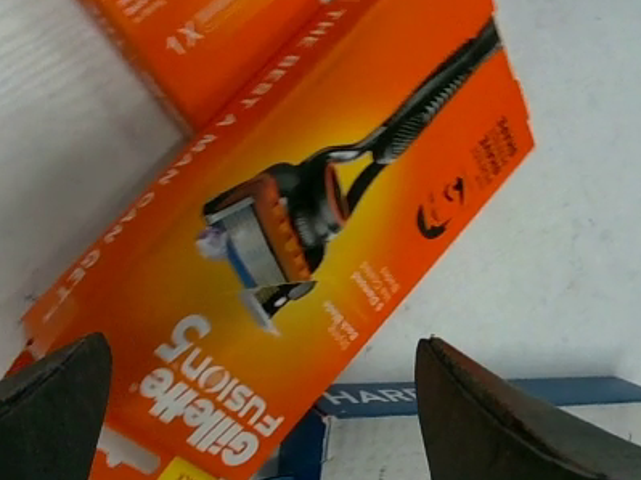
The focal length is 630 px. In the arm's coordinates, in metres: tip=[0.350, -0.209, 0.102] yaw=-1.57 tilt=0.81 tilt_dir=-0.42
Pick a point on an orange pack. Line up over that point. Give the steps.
Orange pack: at (254, 267)
Where the gripper would land: (212, 309)
Offset right in the image ≈ 0.014 m
Offset up in the image ≈ 0.013 m
Image right, in the arm's axes = (cos(yaw), sin(yaw)) = (cos(-1.57), sin(-1.57)) = (0.001, -1.000)
Image up, in the arm's axes = (-sin(yaw), cos(yaw)) = (1.000, 0.001)
Move = offset right * image right + offset up * image up = 0.014 * (0.001, -1.000) + 0.013 * (1.000, 0.001) = (0.013, -0.014) m
New position = tip + move = (0.350, -0.209) + (0.013, -0.014) = (0.363, -0.223) m
Distance to move = sqrt(0.013^2 + (-0.014)^2) = 0.019 m
Lined up before the move (within 0.02 m)? 0.019 < 0.02, so yes
